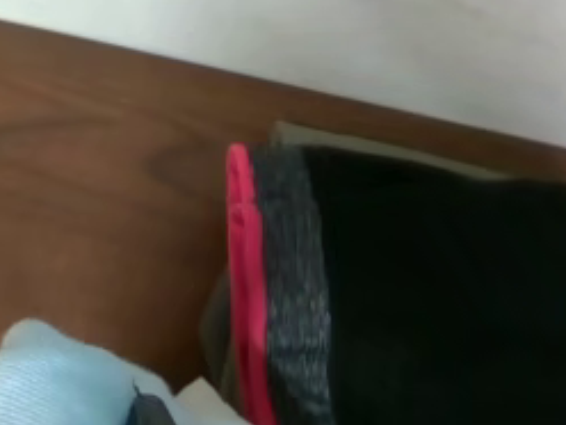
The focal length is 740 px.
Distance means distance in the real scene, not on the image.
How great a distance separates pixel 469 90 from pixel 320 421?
27.4 cm

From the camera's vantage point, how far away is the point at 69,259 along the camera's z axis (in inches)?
19.67

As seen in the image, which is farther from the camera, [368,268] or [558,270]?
[558,270]

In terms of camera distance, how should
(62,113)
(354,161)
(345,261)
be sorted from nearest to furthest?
(345,261) → (354,161) → (62,113)

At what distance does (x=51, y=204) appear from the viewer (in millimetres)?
511

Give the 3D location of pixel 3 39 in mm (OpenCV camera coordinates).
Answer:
(-218, -136, 549)

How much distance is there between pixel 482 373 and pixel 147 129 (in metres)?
0.277

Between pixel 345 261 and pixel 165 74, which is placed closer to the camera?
pixel 345 261

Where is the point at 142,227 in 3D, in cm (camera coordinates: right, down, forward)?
(-10.0, 1.1, 52.2)

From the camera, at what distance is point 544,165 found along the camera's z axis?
0.621 metres

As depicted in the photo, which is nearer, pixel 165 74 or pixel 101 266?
pixel 101 266

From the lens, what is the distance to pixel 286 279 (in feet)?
1.388

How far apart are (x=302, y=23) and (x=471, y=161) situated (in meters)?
0.176

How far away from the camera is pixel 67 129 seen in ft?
1.754

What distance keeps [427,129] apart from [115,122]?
0.794 feet

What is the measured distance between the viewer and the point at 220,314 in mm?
495

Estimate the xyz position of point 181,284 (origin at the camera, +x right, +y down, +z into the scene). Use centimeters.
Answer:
(-7.1, 5.0, 51.4)

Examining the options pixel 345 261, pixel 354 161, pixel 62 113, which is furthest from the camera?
pixel 62 113

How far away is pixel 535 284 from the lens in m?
0.495

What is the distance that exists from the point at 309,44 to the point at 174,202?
0.149 meters

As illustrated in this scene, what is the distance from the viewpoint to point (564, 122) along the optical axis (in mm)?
600

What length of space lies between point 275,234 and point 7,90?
0.252 m

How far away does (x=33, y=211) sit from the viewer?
50.5cm
